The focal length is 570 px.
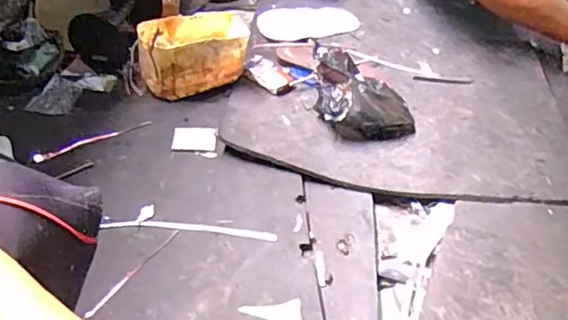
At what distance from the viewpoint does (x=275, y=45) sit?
117.7 centimetres

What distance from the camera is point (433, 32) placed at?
4.340ft

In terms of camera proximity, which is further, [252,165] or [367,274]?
[252,165]

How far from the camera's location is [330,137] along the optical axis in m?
1.017

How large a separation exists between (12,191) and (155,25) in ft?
2.301

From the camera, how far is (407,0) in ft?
4.588

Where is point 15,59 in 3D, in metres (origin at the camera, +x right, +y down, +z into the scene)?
(-0.475, -0.178, 0.944)

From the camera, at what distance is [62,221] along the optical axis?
1.210ft

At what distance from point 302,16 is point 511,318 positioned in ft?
2.583

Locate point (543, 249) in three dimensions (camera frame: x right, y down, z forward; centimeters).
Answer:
(34.6, 11.7, 81.9)

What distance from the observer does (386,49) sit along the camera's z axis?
1253mm

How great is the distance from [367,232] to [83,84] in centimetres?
57.3

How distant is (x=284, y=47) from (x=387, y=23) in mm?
307

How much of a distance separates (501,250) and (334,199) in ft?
0.784

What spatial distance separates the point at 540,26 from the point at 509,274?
25.98 inches

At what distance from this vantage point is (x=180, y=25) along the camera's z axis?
1049 millimetres

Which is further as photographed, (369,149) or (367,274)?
(369,149)

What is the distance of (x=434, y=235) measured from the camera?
0.884 m

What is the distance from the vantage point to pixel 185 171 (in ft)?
2.911

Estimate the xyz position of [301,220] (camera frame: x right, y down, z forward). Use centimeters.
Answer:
(2.2, 8.6, 84.9)

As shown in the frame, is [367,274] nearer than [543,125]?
Yes
